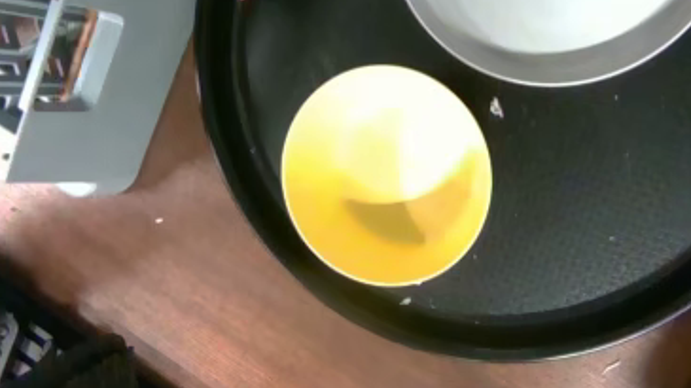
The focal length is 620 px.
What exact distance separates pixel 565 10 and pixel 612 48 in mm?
35

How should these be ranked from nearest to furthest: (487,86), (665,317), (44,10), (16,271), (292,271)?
(665,317)
(487,86)
(292,271)
(44,10)
(16,271)

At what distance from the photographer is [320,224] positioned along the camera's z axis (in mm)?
369

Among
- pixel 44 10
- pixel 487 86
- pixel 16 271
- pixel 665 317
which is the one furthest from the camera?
pixel 16 271

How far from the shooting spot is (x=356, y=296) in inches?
15.62

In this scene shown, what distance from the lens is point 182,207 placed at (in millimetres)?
449

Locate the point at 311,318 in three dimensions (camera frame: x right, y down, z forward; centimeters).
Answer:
(-2.1, 8.2, 42.4)

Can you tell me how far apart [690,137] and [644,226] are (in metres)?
0.056

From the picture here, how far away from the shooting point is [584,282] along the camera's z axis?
34.9cm

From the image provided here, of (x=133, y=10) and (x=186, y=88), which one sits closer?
(x=133, y=10)

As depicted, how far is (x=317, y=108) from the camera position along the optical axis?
35.6 cm

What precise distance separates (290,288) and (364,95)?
5.72 inches

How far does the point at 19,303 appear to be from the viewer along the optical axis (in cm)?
49.9

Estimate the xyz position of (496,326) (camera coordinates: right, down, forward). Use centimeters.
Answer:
(9.3, 8.0, 37.1)

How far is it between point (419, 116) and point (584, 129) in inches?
3.79

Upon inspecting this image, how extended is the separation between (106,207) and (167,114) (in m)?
0.087

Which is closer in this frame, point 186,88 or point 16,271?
point 186,88

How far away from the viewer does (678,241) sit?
0.325 m

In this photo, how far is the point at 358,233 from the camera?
14.91 inches

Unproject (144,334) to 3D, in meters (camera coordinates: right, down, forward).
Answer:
(-0.143, 0.101, 0.478)

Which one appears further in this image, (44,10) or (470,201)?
(44,10)

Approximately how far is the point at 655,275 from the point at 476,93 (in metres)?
0.146

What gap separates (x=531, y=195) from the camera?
35.4 centimetres
